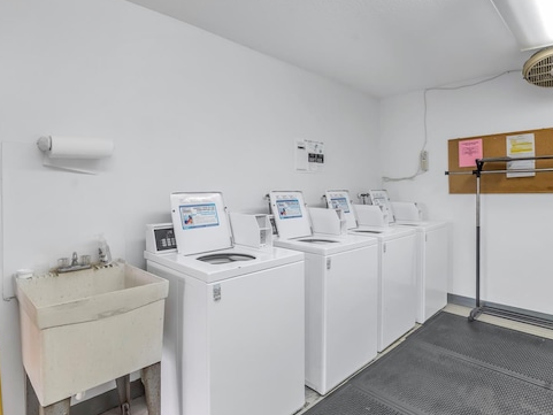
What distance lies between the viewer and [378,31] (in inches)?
94.3

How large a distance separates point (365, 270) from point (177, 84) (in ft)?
5.91

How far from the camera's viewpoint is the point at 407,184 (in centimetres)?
398

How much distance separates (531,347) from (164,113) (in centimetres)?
328

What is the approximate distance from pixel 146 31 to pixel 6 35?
740 millimetres

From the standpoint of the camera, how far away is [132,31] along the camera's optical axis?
1.99 meters

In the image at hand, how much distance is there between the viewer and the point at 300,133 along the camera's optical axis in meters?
3.10

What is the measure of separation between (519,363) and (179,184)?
272 centimetres

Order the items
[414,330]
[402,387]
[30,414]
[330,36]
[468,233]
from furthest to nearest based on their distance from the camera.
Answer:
[468,233] > [414,330] > [330,36] > [402,387] > [30,414]

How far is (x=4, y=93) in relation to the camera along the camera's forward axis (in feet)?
5.15

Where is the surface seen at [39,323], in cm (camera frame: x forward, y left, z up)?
(115, 85, -42)

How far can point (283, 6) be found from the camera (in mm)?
2054

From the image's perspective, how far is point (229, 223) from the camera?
225cm

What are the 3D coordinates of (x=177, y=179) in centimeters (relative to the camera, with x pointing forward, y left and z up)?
(219, 67, 19)

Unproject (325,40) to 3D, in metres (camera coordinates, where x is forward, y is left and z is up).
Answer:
(2.53, -0.38, 1.28)

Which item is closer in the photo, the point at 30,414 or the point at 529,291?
the point at 30,414

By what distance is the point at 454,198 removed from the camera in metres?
3.61

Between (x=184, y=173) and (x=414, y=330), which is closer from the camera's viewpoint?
(x=184, y=173)

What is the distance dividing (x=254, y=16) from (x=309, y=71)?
1.11 m

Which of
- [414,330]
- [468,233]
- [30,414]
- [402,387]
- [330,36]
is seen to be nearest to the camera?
[30,414]

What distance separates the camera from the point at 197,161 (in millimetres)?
2293

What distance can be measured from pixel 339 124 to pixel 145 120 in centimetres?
216

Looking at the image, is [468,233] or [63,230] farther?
[468,233]
